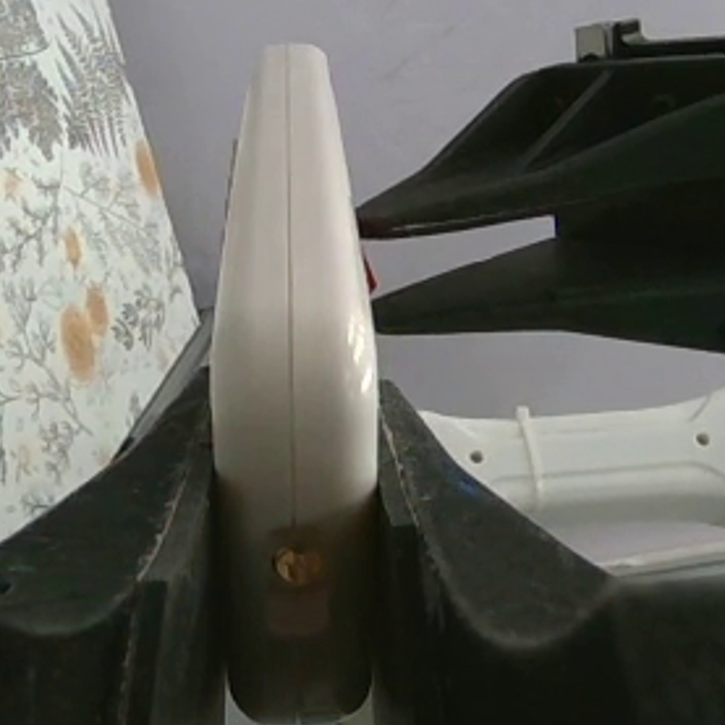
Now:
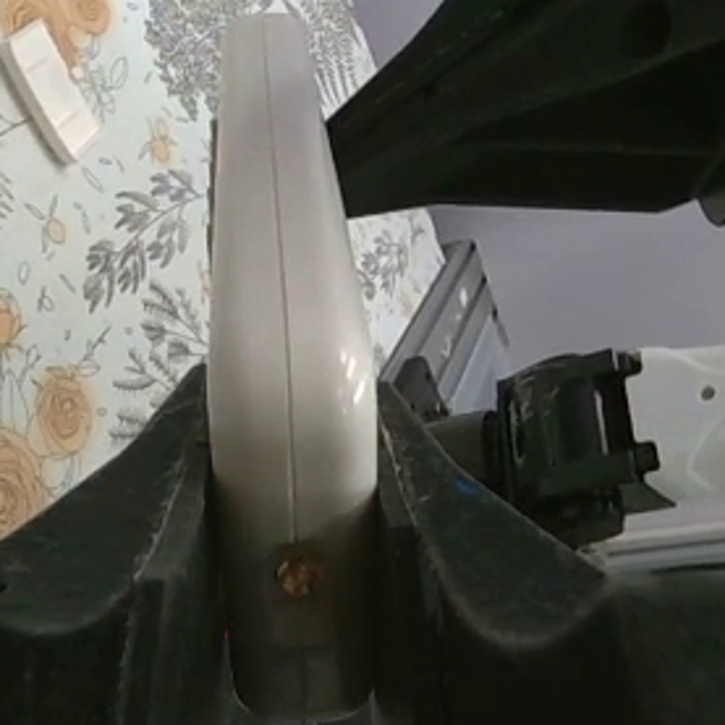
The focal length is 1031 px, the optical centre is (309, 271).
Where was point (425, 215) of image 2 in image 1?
[187, 275]
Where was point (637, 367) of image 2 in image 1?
hidden
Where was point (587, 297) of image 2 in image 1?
hidden
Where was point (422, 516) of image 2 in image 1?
on the gripper
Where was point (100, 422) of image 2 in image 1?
out of view
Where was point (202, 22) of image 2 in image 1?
out of view
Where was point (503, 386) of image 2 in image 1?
hidden
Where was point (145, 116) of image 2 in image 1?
out of view
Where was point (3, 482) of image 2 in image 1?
out of view
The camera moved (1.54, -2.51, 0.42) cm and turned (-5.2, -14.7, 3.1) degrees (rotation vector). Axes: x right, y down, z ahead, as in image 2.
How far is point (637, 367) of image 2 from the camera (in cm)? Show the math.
In image 1: hidden, so can't triangulate
Depth ≈ 48.6 cm
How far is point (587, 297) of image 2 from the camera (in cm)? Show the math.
In image 1: hidden, so can't triangulate
Depth ≈ 80.8 cm
